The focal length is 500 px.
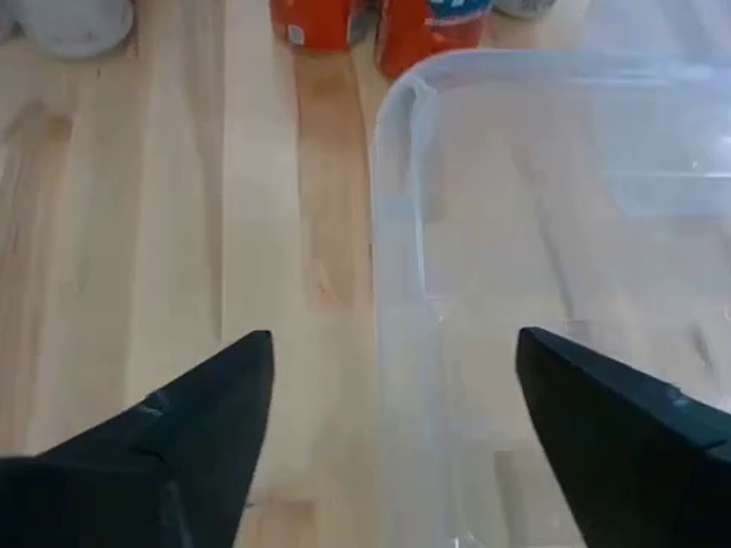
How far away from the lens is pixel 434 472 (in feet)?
0.788

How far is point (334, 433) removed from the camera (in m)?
0.243

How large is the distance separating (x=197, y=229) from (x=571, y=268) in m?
0.214

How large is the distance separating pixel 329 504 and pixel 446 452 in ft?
0.201

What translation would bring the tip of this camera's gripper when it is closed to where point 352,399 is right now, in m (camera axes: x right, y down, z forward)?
(-0.015, 0.045, 0.140)

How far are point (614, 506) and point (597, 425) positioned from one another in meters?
0.012

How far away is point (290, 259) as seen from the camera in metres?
0.275

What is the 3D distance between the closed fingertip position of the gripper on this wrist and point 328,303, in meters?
0.160

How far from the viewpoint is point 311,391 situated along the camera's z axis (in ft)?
0.818

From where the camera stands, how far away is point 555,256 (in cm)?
29.0

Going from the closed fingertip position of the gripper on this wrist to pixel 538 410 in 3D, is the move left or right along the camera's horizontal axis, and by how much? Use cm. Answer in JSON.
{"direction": "right", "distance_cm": 2.6}

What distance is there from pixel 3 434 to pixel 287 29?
0.270m

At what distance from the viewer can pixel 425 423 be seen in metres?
0.248

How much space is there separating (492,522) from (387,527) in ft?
0.164

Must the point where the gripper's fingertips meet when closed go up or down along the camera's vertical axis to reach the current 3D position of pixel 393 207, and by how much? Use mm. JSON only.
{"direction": "up", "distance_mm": 57}

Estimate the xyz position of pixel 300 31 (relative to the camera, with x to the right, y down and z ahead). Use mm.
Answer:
(-40, -150, 305)

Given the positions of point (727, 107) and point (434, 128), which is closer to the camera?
point (434, 128)

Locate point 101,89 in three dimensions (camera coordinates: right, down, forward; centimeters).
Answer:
(-16.5, -11.5, 30.6)

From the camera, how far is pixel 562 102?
0.333 m

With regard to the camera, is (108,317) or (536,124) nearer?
(108,317)

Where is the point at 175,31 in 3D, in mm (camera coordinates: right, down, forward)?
(-127, -162, 328)

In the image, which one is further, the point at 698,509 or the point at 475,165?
the point at 475,165

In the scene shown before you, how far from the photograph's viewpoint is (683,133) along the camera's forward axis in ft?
1.090

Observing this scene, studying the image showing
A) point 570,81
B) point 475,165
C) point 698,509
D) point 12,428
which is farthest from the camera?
point 570,81

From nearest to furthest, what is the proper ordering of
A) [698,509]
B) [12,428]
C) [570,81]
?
[698,509], [12,428], [570,81]

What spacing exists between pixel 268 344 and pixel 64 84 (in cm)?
29.4

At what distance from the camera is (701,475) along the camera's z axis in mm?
59
